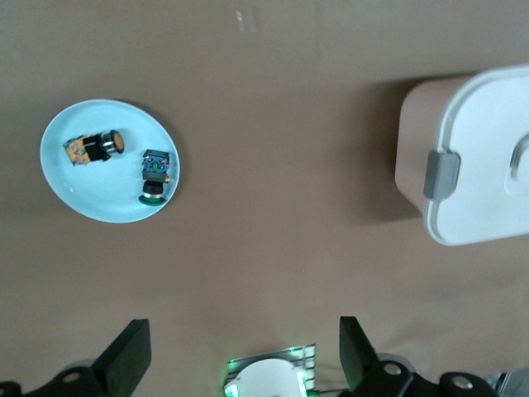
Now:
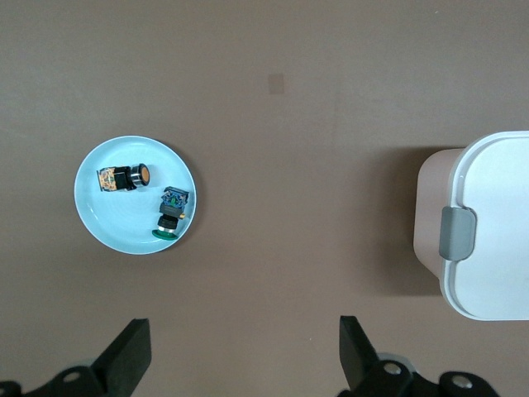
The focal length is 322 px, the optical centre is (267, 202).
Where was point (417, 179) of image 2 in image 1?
[399, 111]
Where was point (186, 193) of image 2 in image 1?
[167, 155]
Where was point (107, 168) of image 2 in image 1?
[73, 139]
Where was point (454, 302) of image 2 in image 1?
[434, 233]
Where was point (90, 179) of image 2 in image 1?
[57, 152]
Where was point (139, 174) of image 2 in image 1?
[112, 142]
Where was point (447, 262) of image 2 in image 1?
[431, 202]
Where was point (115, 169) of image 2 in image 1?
[83, 139]
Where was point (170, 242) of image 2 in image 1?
[159, 207]
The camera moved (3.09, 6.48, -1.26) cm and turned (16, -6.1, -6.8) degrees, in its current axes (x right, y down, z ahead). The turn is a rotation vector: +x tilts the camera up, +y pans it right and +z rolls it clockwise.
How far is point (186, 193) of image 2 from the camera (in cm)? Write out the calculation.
In image 1: (167, 155)
Lens distortion: small
Without the rotation = (167, 155) rotated by (-16, 6.1, 6.8) degrees = (205, 236)
Shift in y = 236 - 193 = 43 px
Pixels from centre = 236 - 202 = 34 px
Depth = (focal length · move down - pixels from centre · move ahead) / shift = (322 · 6.48 - 34 · (-1.26)) / 43 = (2086.56 - (-42.84)) / 43 = 2129.4 / 43 = 49.5 cm
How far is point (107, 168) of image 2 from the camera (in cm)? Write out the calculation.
In image 1: (73, 139)
Lens distortion: small
Without the rotation = (73, 139) rotated by (-16, 6.1, 6.8) degrees = (124, 212)
Shift in y = 212 - 168 = 44 px
Pixels from centre = 212 - 202 = 10 px
Depth = (focal length · move down - pixels from centre · move ahead) / shift = (322 · 6.48 - 10 · (-1.26)) / 44 = (2086.56 - (-12.6)) / 44 = 2099.16 / 44 = 47.7 cm
